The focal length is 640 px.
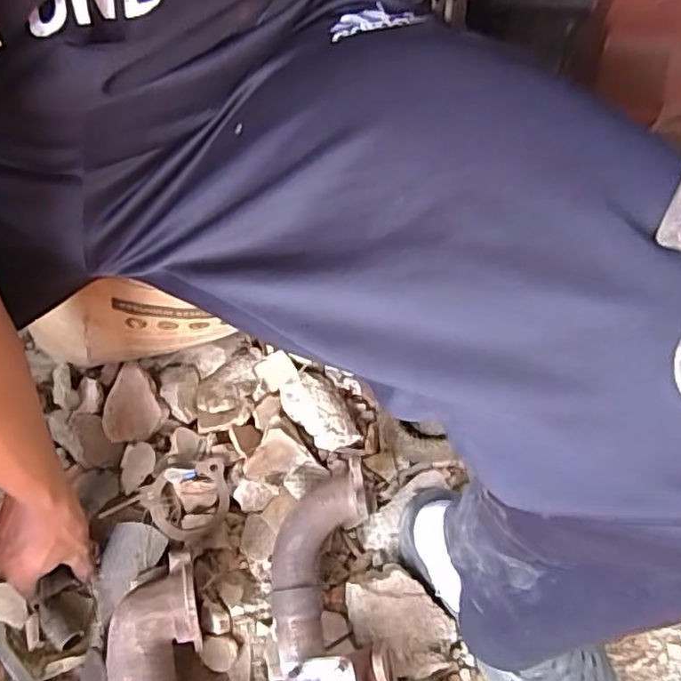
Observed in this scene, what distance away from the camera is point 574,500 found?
245mm

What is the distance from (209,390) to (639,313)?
21.37 inches

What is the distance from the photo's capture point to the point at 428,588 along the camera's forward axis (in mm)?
628

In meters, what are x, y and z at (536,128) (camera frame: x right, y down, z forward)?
(0.072, -0.079, 0.270)

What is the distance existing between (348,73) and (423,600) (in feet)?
1.60

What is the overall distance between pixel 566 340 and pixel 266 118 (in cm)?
21.2

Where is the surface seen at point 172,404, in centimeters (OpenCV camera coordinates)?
(-18.7, 7.4, 67.4)

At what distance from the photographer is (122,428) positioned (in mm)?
661

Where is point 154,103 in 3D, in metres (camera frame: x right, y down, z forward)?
(-0.100, -0.121, 0.336)

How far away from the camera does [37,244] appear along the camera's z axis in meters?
0.37

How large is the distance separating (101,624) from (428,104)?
22.15 inches

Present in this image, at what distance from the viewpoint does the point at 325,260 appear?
0.30 metres

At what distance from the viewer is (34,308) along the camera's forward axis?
42.8 centimetres

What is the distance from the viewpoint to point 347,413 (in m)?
0.70

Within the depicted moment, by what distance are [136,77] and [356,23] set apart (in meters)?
0.12

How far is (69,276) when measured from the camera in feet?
1.33

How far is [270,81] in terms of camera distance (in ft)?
1.18

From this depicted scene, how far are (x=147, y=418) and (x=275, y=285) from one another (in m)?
0.40

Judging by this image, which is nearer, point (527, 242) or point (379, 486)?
point (527, 242)
